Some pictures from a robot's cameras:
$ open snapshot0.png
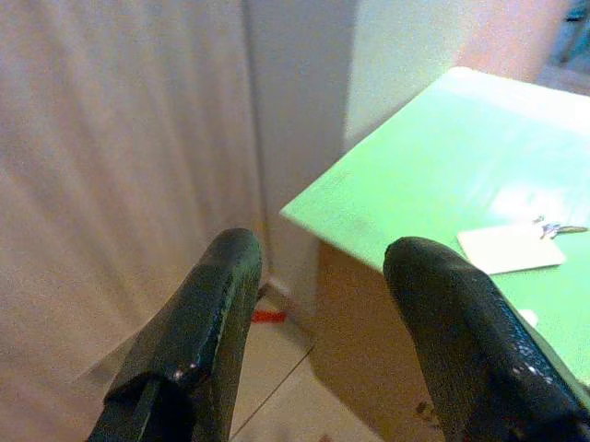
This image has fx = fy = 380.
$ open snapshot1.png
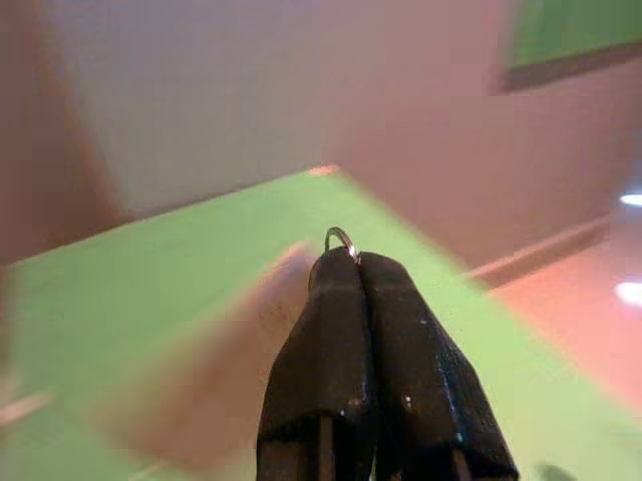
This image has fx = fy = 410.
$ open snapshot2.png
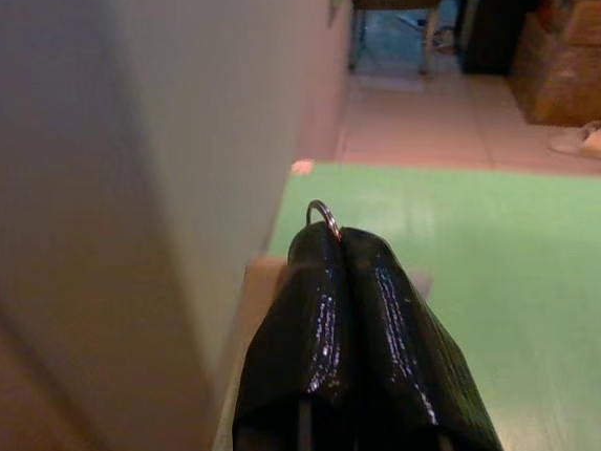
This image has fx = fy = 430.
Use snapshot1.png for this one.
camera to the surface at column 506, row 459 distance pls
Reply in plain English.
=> 6.0 cm from the camera.
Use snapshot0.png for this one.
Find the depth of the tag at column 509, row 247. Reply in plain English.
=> Approximately 35.3 cm.
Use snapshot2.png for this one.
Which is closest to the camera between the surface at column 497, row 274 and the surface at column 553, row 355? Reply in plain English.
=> The surface at column 553, row 355 is nearer the lens.
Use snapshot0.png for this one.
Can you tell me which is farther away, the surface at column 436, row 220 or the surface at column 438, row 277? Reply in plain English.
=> The surface at column 436, row 220 is farther.
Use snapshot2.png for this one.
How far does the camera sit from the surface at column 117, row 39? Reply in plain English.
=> Roughly 15.0 cm from the viewpoint.
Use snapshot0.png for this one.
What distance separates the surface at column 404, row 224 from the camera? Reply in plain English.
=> Around 38.4 cm.
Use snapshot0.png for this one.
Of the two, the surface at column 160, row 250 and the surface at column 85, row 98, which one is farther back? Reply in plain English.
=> That would be the surface at column 160, row 250.
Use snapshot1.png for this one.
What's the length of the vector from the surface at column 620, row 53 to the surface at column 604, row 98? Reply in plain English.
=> About 8.5 cm.
